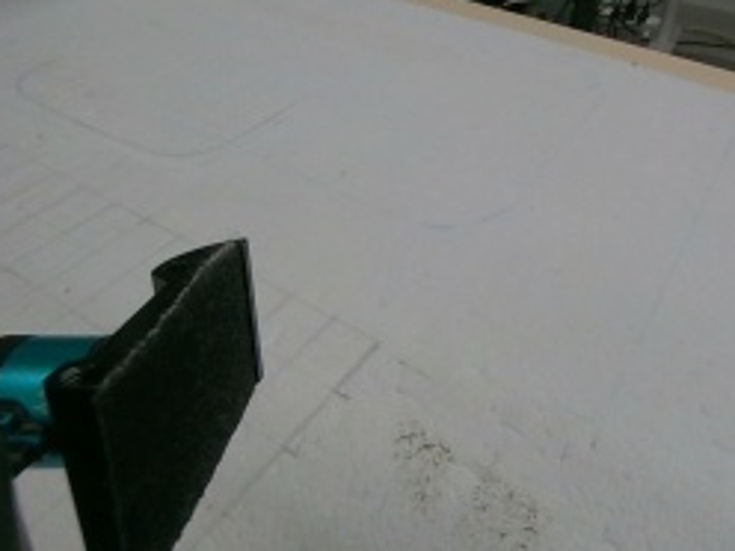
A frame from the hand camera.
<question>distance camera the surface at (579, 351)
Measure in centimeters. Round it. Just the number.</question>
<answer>21</answer>
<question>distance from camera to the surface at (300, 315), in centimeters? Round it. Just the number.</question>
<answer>23</answer>
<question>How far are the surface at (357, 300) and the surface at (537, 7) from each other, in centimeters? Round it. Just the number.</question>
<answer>164</answer>
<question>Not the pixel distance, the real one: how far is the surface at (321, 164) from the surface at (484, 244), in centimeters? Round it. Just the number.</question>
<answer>9</answer>
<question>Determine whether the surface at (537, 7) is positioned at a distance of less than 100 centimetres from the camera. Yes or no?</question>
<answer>no</answer>
